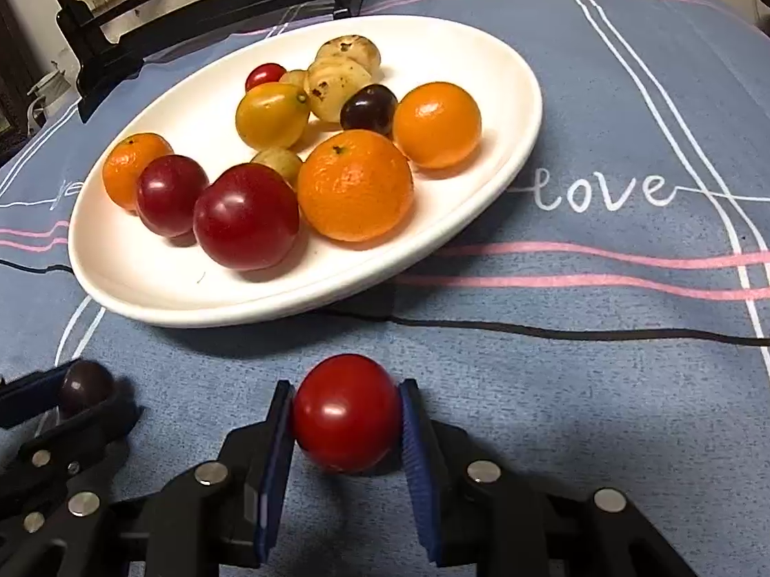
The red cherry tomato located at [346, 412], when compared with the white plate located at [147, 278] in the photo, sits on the right.
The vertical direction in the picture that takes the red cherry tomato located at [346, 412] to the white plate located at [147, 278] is up.
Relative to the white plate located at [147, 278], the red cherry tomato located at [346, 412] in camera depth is closer.
